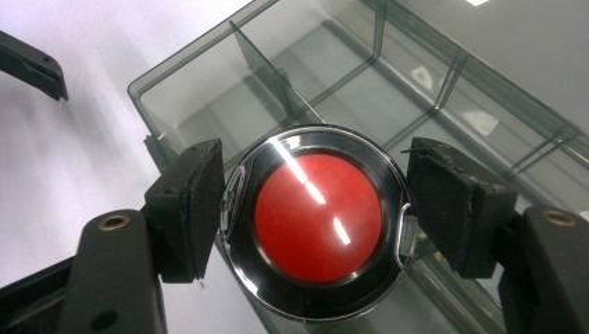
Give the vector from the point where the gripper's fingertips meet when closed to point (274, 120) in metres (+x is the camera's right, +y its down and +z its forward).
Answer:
(-0.020, -0.034, 0.066)

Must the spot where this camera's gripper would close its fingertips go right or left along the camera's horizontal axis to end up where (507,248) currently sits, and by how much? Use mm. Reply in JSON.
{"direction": "right", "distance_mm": 38}

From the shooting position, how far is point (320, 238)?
8.3 centimetres

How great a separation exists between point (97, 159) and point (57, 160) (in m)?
0.032

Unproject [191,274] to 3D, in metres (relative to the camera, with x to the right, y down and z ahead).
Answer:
(-0.024, 0.025, 0.071)

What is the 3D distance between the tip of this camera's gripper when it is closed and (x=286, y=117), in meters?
0.074

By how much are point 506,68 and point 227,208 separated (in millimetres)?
171

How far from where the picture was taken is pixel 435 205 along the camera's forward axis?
0.082 meters

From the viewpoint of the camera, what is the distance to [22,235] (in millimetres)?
183

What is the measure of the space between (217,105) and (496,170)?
0.519 ft

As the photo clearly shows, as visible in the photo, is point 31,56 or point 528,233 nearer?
point 528,233

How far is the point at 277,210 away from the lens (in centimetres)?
8.6

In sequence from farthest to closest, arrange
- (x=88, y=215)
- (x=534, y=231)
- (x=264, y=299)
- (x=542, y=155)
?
(x=88, y=215), (x=542, y=155), (x=264, y=299), (x=534, y=231)

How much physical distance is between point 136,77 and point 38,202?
0.338 ft

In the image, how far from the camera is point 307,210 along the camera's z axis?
85mm

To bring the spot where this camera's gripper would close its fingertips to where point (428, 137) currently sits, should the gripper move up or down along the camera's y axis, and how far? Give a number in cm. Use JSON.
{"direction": "up", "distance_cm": 2.2}

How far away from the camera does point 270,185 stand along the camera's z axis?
8.8cm

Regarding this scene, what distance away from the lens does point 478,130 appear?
15.2cm

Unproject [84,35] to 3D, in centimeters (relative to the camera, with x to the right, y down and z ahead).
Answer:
(-17.1, -10.7, 24.4)

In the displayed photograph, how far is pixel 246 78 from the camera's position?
19.4 cm

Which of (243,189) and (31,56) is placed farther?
(31,56)

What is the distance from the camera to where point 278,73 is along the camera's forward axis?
0.143 meters

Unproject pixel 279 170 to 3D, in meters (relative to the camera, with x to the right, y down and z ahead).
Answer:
(-0.004, 0.001, 0.088)

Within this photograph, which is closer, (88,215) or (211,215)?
(211,215)

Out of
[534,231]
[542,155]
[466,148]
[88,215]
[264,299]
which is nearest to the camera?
[534,231]

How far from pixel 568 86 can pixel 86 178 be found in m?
0.280

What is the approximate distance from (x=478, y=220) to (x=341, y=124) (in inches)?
4.29
